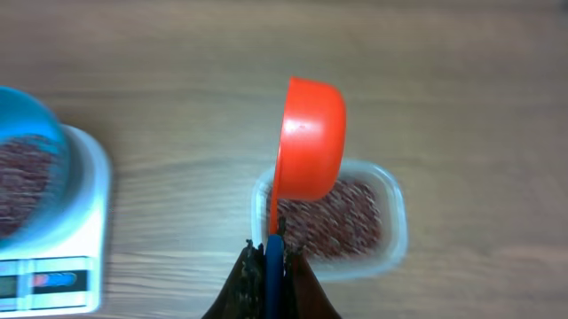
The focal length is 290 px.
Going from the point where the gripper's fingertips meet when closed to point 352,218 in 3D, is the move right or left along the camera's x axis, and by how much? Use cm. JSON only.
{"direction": "right", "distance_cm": 8.4}

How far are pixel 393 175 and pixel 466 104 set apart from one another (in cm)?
15.8

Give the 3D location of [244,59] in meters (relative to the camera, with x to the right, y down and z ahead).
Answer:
(-0.054, -0.142, 0.415)

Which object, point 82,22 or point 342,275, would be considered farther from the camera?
point 82,22

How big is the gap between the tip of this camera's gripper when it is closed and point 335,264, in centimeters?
25.3

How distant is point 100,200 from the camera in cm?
33.9

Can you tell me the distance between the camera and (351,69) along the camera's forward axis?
0.42 meters

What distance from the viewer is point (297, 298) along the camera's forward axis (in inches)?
2.46

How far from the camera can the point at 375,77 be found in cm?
41.7

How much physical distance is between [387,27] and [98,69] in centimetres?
42.7

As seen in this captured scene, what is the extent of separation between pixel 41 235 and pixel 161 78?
0.771ft

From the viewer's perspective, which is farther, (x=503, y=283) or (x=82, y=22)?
(x=82, y=22)

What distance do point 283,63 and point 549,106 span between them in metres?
0.40

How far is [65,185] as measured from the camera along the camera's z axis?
10.82 inches

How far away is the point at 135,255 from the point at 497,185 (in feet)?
1.57

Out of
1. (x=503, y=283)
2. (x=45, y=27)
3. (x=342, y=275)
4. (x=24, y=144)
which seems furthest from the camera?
(x=45, y=27)

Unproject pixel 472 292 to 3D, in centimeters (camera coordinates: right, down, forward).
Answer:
(23.7, 16.8, 35.5)

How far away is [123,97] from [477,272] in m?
0.52

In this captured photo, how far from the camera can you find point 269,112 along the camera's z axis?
39.8 cm

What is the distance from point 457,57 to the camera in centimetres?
43.1

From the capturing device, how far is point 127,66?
15.98 inches

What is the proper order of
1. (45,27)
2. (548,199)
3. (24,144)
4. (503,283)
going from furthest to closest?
(45,27)
(548,199)
(503,283)
(24,144)

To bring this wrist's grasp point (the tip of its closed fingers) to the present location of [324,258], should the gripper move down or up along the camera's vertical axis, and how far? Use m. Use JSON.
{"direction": "down", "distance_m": 0.080}

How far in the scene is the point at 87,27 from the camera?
1.371ft

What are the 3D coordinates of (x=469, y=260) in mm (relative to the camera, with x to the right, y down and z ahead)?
(240, 130, 364)

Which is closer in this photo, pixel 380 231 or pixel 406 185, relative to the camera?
pixel 380 231

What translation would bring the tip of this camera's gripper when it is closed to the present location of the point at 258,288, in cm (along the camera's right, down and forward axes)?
(-0.5, -0.4, -2.7)
